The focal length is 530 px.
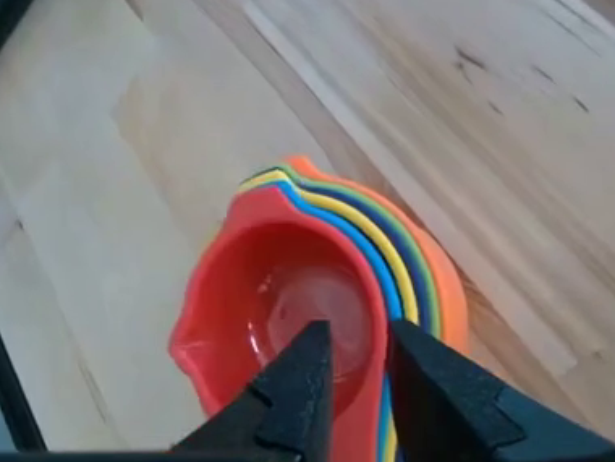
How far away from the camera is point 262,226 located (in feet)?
0.489

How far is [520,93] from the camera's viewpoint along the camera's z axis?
7.16 inches

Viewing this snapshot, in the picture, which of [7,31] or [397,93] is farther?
[7,31]

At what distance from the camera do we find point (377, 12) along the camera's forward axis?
212 mm

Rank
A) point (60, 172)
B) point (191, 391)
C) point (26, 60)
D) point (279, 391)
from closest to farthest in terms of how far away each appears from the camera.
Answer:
1. point (279, 391)
2. point (191, 391)
3. point (60, 172)
4. point (26, 60)

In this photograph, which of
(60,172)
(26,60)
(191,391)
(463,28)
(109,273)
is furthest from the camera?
(26,60)

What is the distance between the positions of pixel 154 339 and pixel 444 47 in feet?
0.587

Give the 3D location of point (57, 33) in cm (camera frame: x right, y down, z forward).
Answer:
(-14.5, -11.5, 31.0)

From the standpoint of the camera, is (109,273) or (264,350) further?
(109,273)

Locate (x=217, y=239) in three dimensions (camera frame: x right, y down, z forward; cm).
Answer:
(-2.7, 0.3, 15.7)

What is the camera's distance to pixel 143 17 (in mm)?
276

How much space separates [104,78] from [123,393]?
16.5cm

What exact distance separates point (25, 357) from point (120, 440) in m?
0.084

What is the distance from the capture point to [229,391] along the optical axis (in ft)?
0.503

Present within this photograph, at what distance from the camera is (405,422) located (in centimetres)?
9.0

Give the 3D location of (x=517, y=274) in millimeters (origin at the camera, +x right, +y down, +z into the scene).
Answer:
(70, 15, 175)

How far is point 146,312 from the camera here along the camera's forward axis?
25.2 centimetres

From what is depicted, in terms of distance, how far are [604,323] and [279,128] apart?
0.472 feet

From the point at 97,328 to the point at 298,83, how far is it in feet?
0.516

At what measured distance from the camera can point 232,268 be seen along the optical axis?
0.159 metres

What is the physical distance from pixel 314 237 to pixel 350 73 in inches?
3.86

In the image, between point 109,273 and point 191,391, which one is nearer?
point 191,391

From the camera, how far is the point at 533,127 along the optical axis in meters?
0.178
